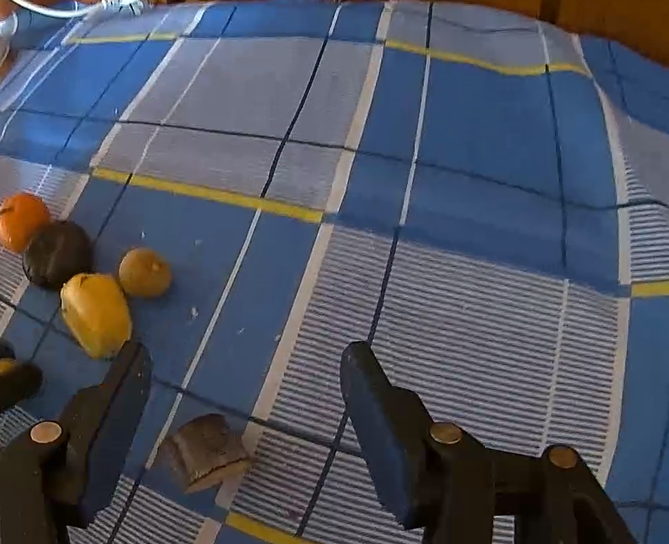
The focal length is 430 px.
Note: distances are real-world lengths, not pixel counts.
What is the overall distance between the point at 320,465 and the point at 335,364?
4.7cm

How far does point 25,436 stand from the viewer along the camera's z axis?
63mm

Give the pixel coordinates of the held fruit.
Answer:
[4,369]

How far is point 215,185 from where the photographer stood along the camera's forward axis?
24.1cm

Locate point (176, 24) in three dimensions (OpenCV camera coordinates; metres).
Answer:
(-0.140, -0.233, 0.327)

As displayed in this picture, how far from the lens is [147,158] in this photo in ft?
0.839

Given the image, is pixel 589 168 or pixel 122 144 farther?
pixel 122 144

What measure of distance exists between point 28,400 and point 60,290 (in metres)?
0.069

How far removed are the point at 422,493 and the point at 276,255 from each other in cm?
16.4

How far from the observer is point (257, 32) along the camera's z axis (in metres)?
0.306

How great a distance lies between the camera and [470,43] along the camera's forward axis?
0.929 ft

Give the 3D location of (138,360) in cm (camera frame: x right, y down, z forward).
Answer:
(-5.1, 2.4, 10.2)

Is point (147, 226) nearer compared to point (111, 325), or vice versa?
point (111, 325)

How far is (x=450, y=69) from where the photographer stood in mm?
271

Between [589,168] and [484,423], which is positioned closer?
[484,423]

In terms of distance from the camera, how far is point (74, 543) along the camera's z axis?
0.493 ft

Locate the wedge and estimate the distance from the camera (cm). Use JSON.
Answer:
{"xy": [206, 451], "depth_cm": 15.0}

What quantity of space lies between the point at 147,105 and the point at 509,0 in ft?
1.077

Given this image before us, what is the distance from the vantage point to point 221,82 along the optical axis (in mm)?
282
